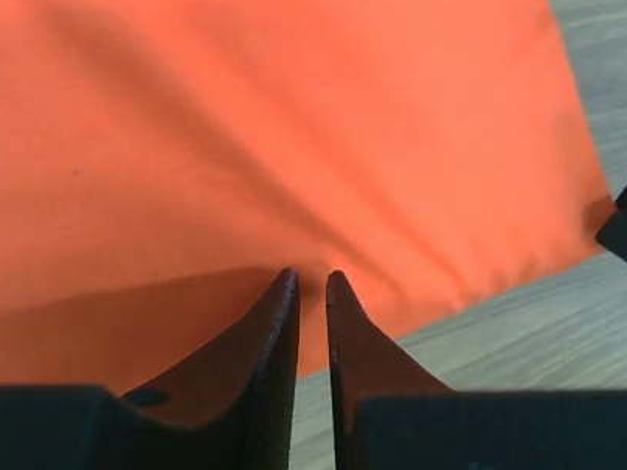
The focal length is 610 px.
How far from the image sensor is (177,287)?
0.16m

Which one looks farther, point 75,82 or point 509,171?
point 509,171

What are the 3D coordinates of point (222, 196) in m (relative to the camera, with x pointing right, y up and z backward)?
(-0.023, 0.010, -0.158)

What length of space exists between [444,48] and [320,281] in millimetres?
80

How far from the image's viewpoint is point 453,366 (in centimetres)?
25.1

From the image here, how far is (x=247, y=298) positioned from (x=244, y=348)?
7.2cm

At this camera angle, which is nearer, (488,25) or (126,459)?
(126,459)

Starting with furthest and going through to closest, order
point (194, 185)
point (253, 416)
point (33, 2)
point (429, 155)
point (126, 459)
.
point (429, 155), point (194, 185), point (33, 2), point (253, 416), point (126, 459)

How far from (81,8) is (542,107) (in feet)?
0.49

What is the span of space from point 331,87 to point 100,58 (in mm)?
60

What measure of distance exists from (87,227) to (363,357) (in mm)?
83

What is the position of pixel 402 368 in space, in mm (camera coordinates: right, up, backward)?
(13, -19, -87)

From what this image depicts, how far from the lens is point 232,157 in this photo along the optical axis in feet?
0.51

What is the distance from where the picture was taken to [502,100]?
19.5 cm

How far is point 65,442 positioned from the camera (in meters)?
0.04

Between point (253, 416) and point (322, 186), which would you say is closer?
point (253, 416)

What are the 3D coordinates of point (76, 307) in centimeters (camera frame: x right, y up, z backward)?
(-5.6, -1.7, -14.7)

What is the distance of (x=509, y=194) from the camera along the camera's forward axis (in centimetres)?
20.2

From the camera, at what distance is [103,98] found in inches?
5.51

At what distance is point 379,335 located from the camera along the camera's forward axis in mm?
101

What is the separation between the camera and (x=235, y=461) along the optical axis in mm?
70

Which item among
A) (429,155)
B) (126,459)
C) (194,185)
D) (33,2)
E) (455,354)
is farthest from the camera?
(455,354)

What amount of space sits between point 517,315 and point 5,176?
21.0 centimetres
